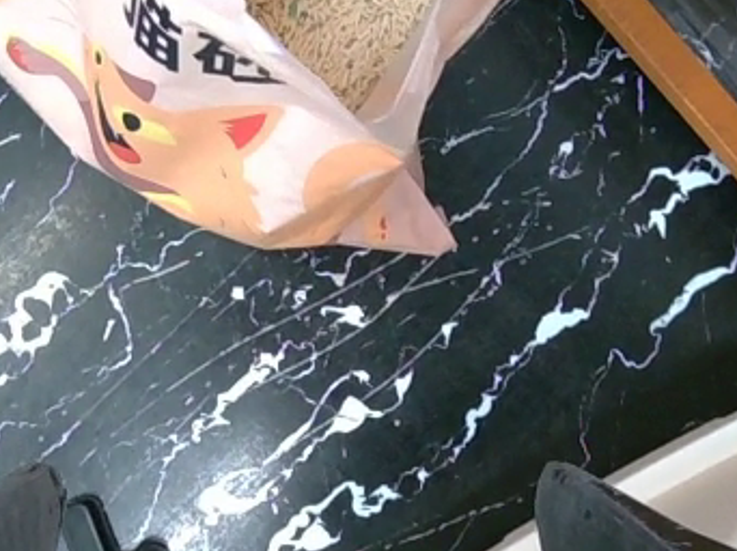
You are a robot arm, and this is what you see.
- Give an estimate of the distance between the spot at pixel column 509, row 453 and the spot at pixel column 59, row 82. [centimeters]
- Around 26.1cm.
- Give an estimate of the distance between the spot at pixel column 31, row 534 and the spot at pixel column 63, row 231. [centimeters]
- Around 30.3cm.
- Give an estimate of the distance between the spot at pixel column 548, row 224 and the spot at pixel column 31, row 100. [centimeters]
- Around 24.1cm.
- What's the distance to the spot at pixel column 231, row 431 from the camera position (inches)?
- Somewhere near 15.8in.
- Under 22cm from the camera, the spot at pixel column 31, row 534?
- Yes
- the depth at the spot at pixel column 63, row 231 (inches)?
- The camera is 15.9in from the spot at pixel column 63, row 231.
